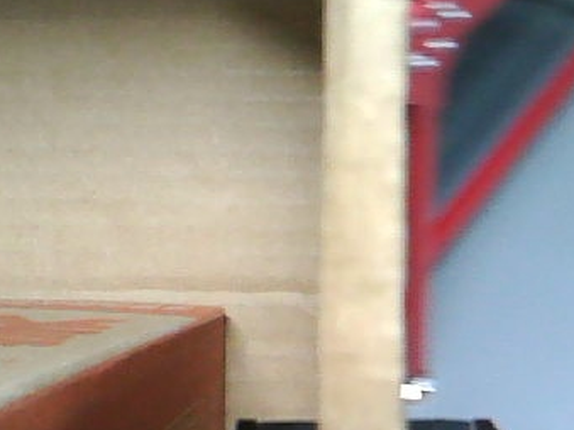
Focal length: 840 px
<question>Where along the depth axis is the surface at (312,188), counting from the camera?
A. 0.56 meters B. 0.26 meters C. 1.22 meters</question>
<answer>B.</answer>
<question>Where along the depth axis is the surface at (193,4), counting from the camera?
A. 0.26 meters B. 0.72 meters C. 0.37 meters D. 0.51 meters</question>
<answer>A.</answer>
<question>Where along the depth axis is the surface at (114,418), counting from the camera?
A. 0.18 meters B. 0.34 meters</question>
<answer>A.</answer>
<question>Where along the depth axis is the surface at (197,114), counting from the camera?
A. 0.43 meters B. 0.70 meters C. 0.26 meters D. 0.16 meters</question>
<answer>C.</answer>
